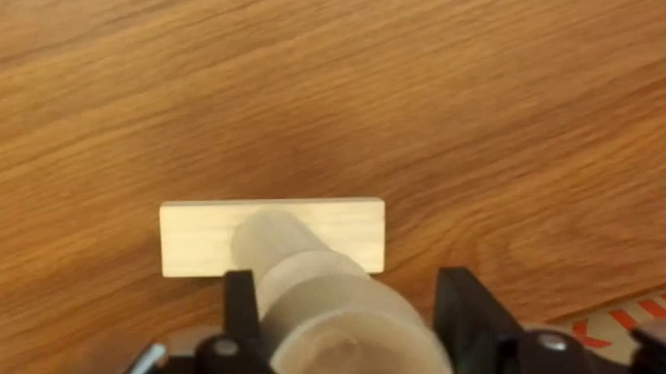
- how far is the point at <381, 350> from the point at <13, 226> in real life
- ~21.6cm.
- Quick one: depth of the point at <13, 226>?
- ~29.5cm.
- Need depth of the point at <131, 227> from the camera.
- ~30.2cm.
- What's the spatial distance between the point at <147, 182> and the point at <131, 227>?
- ~2.3cm.
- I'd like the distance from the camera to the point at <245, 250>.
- ~24.0cm.
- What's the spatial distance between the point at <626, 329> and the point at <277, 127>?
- ~18.6cm.
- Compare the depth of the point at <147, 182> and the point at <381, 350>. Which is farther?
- The point at <147, 182>.
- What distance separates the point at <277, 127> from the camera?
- ~30.5cm.
